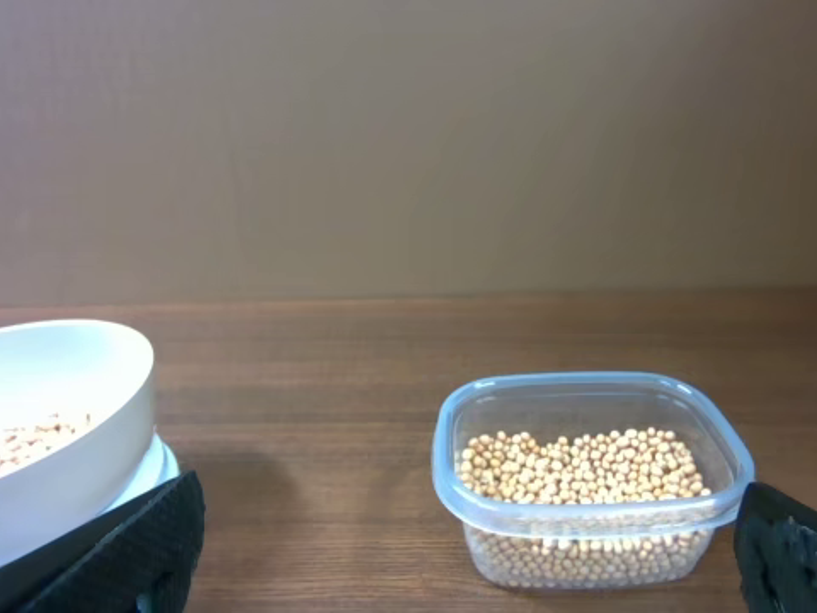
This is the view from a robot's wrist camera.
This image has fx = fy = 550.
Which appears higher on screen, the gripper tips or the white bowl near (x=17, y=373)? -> the white bowl near (x=17, y=373)
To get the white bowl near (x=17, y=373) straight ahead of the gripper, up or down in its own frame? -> down
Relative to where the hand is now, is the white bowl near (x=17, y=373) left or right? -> left
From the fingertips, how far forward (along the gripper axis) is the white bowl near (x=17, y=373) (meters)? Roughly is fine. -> 0.23
